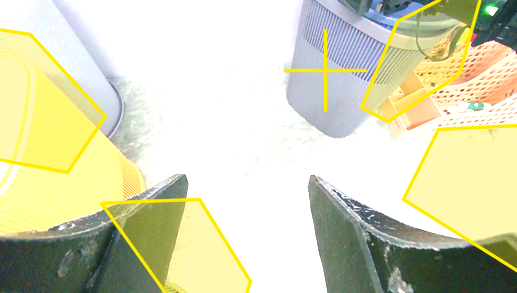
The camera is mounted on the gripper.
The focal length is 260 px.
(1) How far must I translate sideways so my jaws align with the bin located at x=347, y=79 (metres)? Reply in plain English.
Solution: Something like 0.163 m right.
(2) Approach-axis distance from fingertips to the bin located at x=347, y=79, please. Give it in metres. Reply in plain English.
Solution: 0.310 m ahead.
